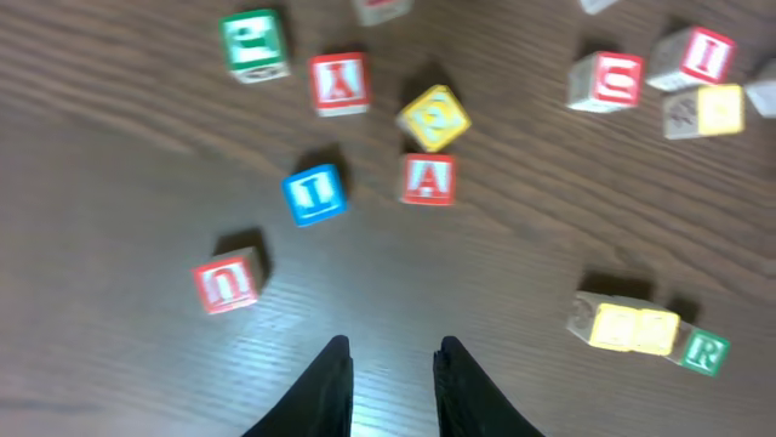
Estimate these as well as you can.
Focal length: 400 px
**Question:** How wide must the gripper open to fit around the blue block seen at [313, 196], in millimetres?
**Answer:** approximately 34 millimetres

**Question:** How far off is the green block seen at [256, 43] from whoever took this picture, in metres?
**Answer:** approximately 0.220 metres

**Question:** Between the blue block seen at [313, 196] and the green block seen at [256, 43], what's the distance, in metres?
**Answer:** approximately 0.091 metres

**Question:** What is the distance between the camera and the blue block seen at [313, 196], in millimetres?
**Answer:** approximately 233 millimetres

